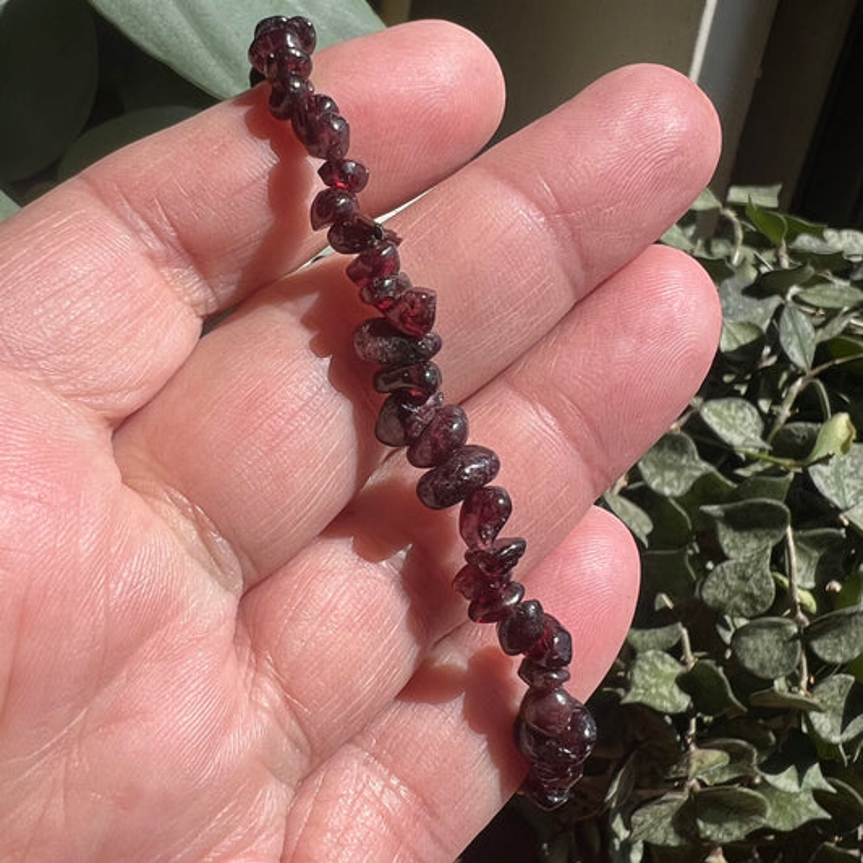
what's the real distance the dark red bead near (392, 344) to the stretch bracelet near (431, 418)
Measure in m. 0.009 m.
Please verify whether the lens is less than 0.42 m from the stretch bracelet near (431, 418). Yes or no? Yes.
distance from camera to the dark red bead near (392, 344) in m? 0.173 m.
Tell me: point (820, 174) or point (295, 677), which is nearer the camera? Point (295, 677).
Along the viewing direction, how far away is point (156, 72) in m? 0.201 m.
